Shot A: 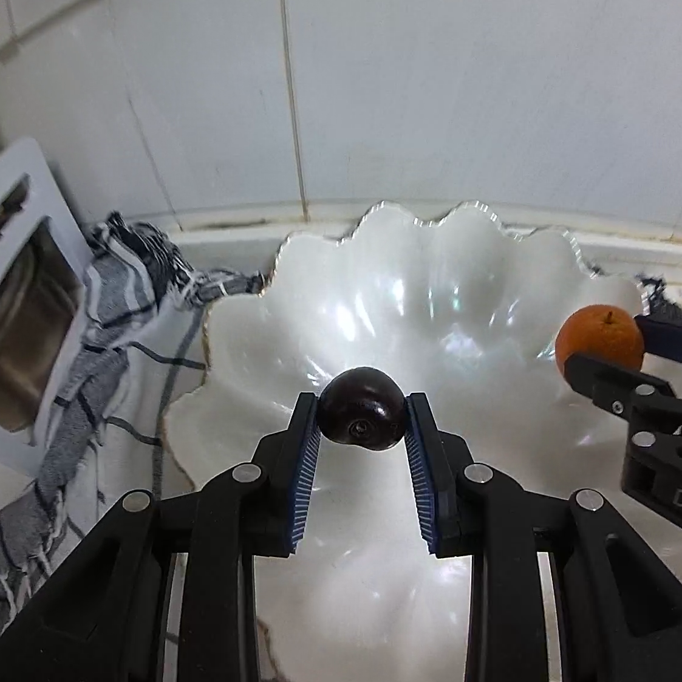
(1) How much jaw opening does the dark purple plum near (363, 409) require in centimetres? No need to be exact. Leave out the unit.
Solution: 3
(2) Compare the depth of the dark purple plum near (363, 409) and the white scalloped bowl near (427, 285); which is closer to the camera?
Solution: dark purple plum
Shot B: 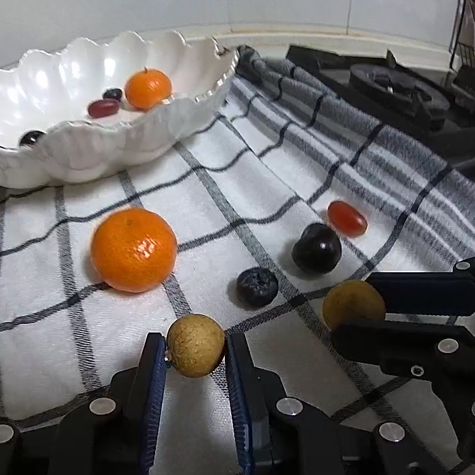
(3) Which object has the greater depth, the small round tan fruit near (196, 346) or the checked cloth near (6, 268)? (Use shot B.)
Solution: checked cloth
